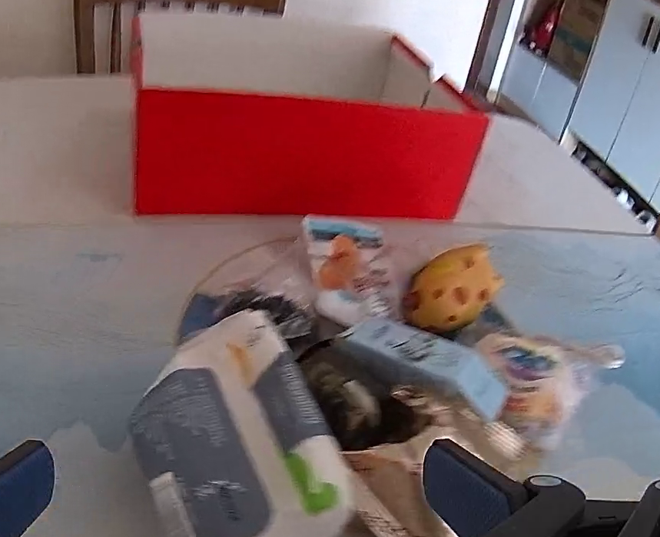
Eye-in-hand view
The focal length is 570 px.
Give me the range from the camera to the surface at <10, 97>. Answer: Roughly 55 cm
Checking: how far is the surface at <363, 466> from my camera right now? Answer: Roughly 26 cm
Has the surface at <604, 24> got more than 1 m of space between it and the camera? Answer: Yes
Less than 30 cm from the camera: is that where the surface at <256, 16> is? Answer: No
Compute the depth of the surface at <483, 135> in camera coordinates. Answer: Roughly 45 cm
